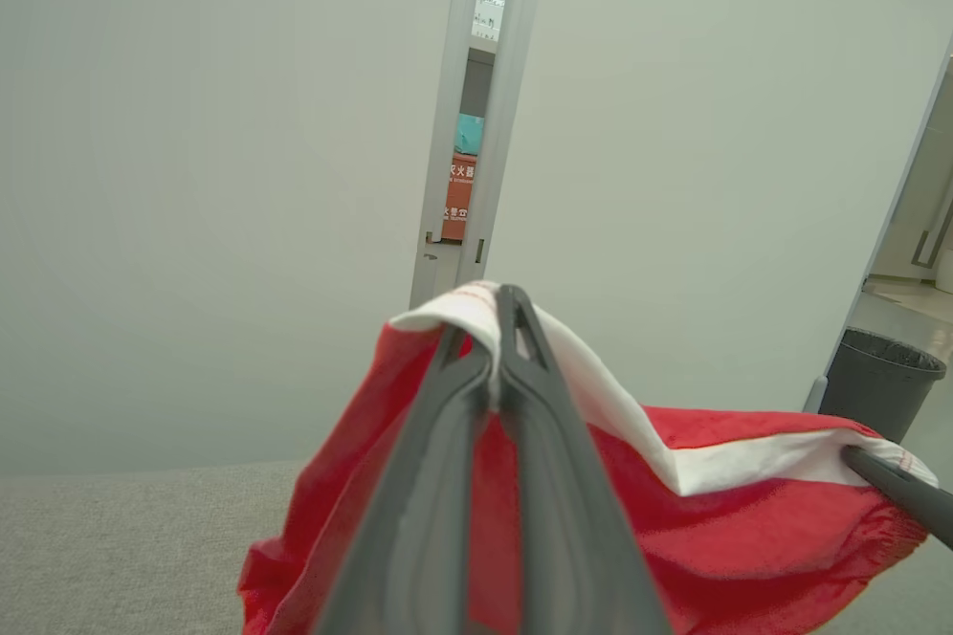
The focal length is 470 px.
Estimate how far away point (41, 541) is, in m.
0.253
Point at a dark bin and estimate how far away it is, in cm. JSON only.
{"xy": [884, 373], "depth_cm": 108.3}
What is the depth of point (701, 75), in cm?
70.1
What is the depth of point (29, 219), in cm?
46.0
